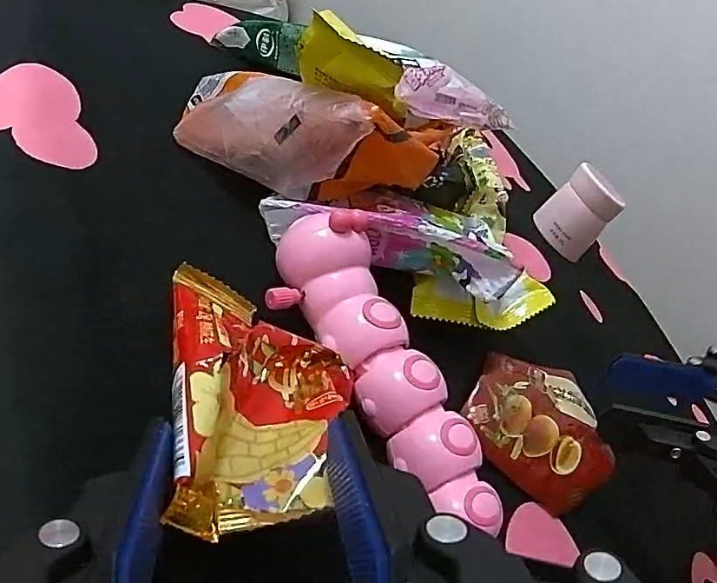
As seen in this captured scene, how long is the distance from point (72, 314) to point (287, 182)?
112 millimetres

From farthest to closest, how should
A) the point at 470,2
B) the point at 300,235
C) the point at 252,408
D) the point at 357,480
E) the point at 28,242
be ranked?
1. the point at 470,2
2. the point at 300,235
3. the point at 28,242
4. the point at 252,408
5. the point at 357,480

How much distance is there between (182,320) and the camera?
0.134 meters

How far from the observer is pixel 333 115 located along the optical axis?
0.202 meters

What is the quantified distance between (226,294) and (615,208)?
0.351 meters

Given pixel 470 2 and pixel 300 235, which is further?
pixel 470 2

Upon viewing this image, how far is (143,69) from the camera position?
27.3cm

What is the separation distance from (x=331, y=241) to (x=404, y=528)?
4.86 inches

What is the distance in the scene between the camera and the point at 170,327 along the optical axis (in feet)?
0.548

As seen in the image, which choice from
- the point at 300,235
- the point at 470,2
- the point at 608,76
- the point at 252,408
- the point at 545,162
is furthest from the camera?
the point at 470,2

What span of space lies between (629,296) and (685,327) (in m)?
0.380

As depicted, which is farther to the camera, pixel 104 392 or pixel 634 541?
pixel 634 541

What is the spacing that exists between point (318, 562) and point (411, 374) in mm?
68

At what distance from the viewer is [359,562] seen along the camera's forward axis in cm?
8.6

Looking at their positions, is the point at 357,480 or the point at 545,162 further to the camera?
the point at 545,162

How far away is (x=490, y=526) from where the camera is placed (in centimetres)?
15.4

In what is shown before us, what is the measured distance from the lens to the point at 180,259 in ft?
0.624

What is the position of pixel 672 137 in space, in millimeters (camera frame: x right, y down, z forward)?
(517, -241, 726)

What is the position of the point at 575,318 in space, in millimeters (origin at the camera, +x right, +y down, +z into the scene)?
(153, 17, 350)

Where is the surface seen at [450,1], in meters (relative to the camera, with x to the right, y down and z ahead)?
(0.249, -0.685, 1.135)

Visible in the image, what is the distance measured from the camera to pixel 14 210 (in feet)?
0.519

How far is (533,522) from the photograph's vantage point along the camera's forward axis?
19.8 cm

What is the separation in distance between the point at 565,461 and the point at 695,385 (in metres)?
0.098
